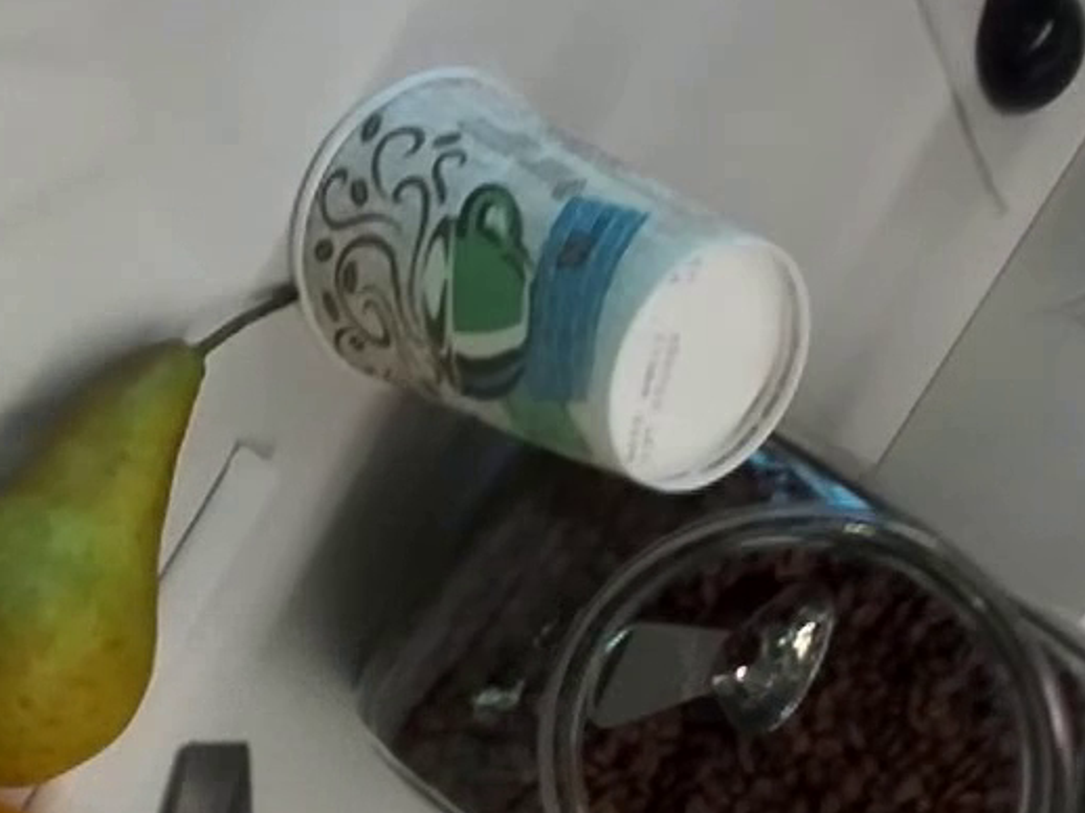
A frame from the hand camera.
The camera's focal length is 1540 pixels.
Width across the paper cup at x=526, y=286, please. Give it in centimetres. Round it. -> 7 cm
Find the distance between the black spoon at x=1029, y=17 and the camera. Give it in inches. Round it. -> 20 in
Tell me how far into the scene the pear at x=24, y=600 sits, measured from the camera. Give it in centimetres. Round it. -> 34 cm
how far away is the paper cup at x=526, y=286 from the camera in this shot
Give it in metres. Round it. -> 0.34 m
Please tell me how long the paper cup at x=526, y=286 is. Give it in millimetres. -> 133 mm
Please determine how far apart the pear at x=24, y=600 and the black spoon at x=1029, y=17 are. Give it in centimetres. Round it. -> 38 cm
